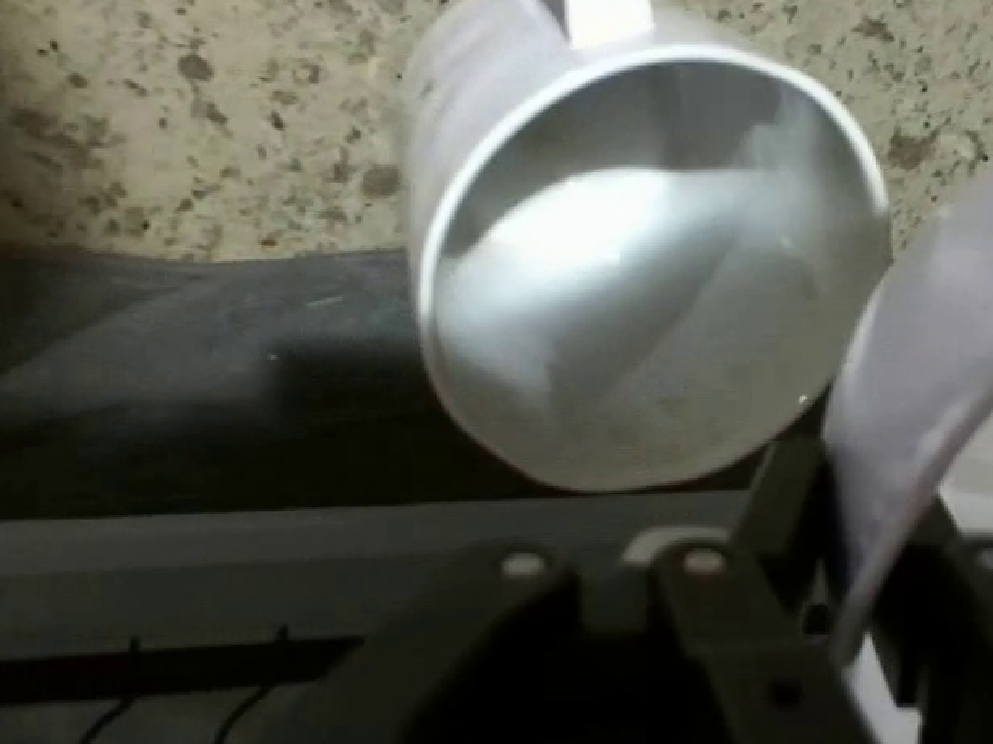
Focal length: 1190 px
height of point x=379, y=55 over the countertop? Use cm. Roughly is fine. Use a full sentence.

Measured up from the countertop, point x=379, y=55 is at 0 cm.

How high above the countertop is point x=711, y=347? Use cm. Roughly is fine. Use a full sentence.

Point x=711, y=347 is 7 cm above the countertop.

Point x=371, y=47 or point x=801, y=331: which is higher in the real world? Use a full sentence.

The one that's higher is point x=801, y=331.

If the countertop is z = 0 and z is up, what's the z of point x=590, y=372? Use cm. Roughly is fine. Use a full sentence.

Point x=590, y=372 is 6 cm above the countertop.

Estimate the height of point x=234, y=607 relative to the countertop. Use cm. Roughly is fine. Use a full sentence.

Measured up from the countertop, point x=234, y=607 is at 6 cm.

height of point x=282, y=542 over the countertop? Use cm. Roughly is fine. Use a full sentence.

Relative to the countertop, the height of point x=282, y=542 is 5 cm.

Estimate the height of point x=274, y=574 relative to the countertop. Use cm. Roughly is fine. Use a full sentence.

Point x=274, y=574 is 6 cm above the countertop.

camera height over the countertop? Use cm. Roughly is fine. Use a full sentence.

The camera is 31 cm above the countertop.

